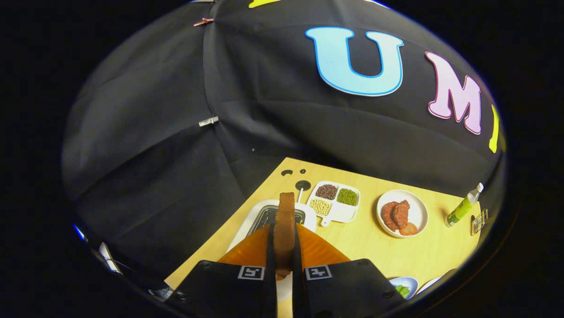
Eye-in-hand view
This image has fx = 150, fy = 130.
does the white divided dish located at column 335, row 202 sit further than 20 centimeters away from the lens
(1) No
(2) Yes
2
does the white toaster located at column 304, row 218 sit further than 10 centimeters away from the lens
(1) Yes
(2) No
1
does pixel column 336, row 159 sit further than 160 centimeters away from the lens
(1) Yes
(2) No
2
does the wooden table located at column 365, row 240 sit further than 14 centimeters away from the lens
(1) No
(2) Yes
2
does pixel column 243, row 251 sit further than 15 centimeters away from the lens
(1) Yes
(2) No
2
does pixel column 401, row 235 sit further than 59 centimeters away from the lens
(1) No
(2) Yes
1
